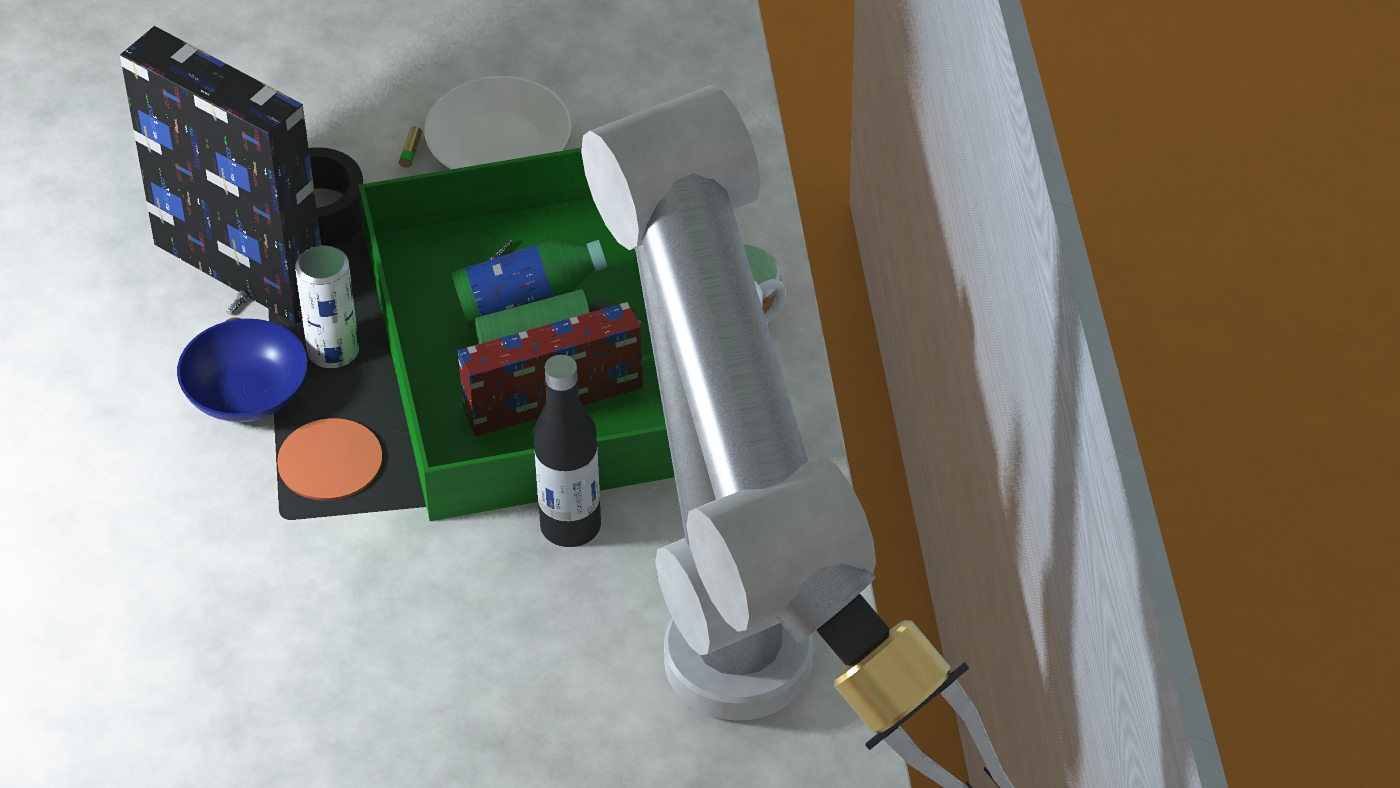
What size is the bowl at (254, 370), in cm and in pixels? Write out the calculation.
Real size ≈ 12.8 cm
Edges: (177, 370), (305, 370)
Size in the image = 305 - 177 = 128 px
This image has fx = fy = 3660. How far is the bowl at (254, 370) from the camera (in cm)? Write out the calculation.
Distance from the camera = focal length · real size / size in the image = 3660 · 12.8 / 128 = 366.0 cm
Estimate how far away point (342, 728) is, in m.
3.427
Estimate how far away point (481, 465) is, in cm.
354.6
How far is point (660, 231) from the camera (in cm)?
305.6
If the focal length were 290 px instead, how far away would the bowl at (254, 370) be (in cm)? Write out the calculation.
Distance from the camera = focal length · real size / size in the image = 290 · 12.8 / 128 = 29.0 cm
